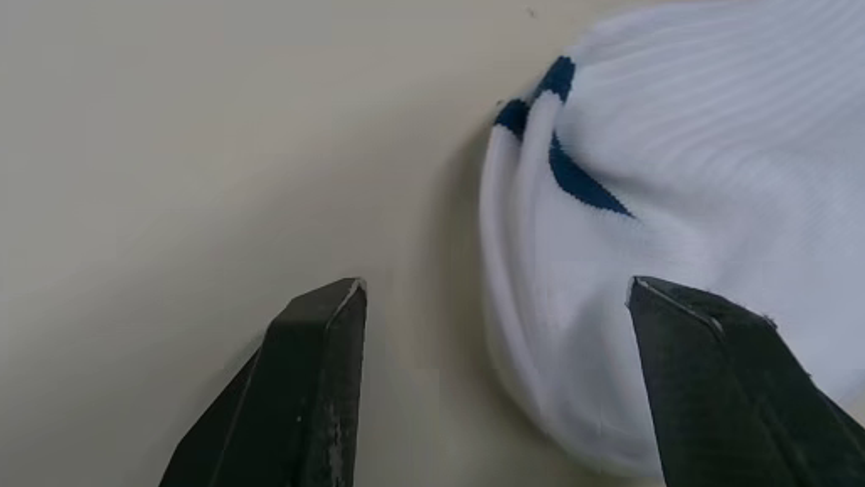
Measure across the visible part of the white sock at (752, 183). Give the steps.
Real size ≈ 8.7 cm
Edges: (670, 7), (852, 398)
Size in the image = √((852 − 670)² + (398 − 7)²) = 431 px
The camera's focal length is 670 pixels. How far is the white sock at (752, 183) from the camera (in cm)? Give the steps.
Distance from the camera = focal length × real size ÷ size in the image = 670 × 8.7 ÷ 431 = 13.5 cm
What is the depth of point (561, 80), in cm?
12.0
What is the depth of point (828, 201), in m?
0.130
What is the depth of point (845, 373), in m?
0.120
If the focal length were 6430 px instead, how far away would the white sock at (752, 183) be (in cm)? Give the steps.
Distance from the camera = focal length × real size ÷ size in the image = 6430 × 8.7 ÷ 431 = 129.8 cm
